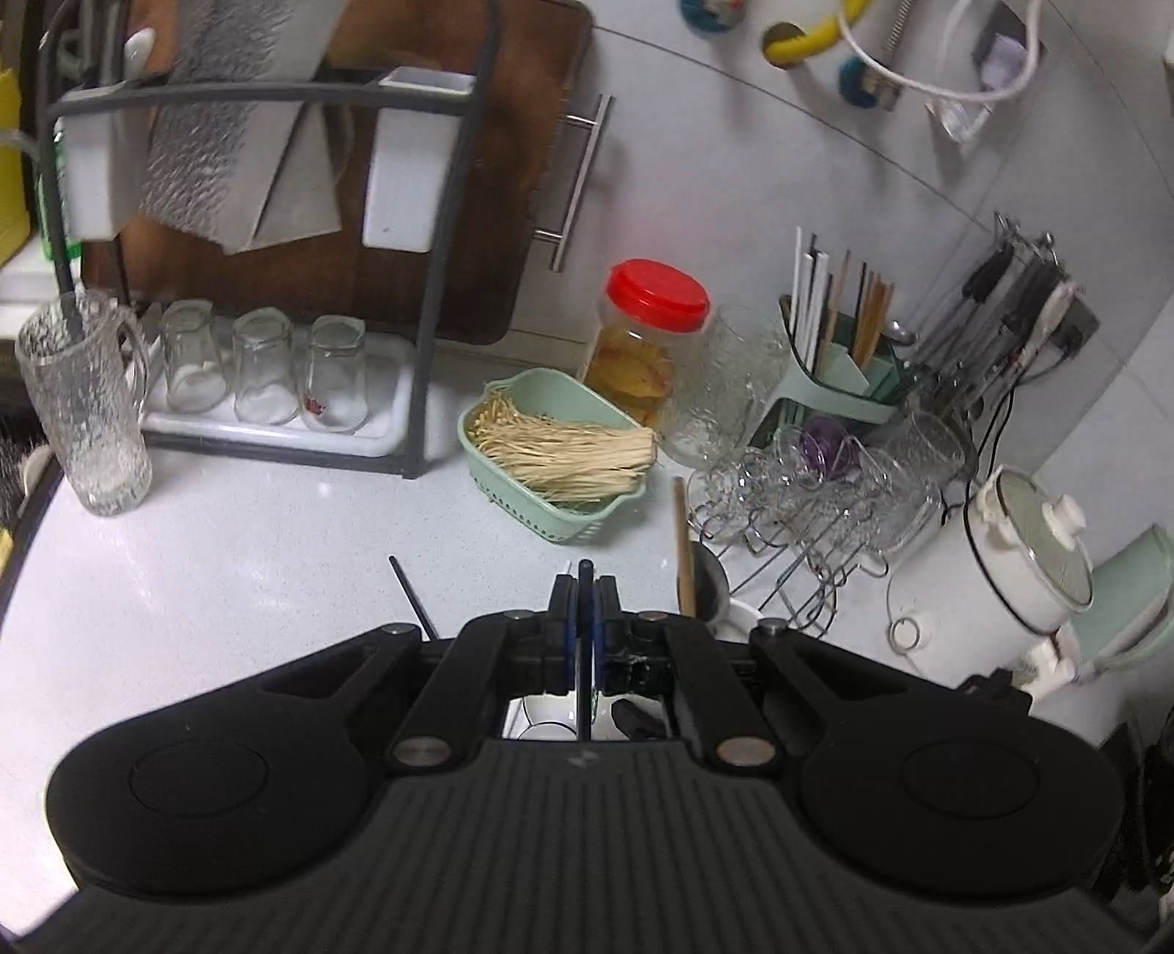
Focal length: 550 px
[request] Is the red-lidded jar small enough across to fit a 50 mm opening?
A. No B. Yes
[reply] A
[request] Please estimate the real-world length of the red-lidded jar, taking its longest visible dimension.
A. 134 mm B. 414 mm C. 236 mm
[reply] A
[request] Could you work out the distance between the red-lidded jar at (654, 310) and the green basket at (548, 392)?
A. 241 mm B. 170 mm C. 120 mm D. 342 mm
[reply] C
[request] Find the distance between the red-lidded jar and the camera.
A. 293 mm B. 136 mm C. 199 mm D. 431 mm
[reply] D
